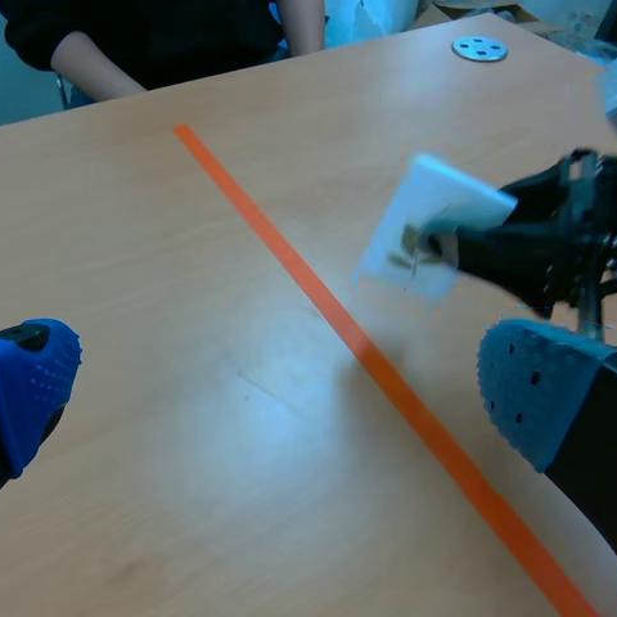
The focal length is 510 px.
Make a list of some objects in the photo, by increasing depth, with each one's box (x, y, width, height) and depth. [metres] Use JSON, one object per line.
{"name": "orange tape strip", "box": [175, 125, 423, 492], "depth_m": 0.297}
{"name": "round metal disc", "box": [452, 36, 56, 26], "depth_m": 0.729}

